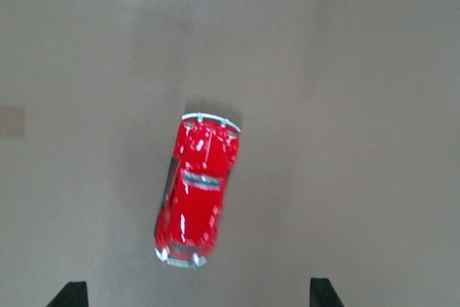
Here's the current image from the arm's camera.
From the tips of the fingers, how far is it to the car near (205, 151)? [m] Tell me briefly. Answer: Distance from the fingertips to the car: 0.11 m.
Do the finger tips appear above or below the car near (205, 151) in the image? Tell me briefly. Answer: In the image, the finger tips are below the car near (205, 151).
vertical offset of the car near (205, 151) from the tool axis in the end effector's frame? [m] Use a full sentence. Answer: You'd move 0.05 m up.
